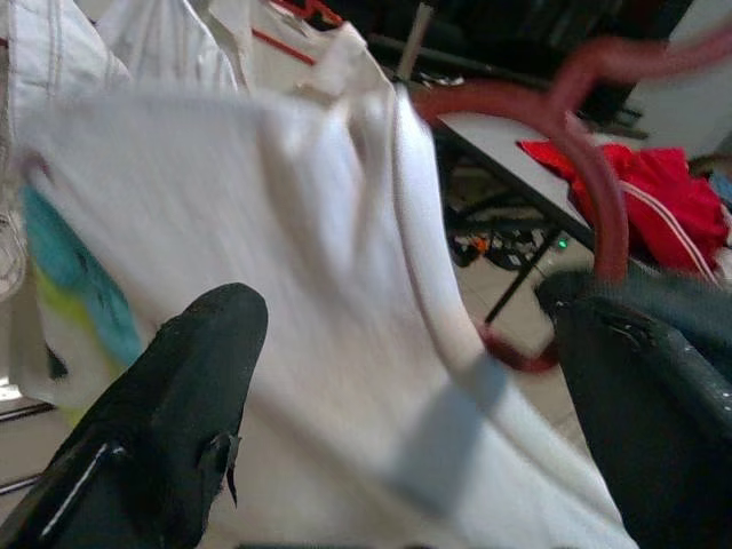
viewer distance to pixel (125, 132) (cm): 15.3
pixel (435, 302) z-depth (cm): 12.5
pixel (620, 463) z distance from camera (cm): 7.8
pixel (142, 44) depth (from camera) (cm): 45.5
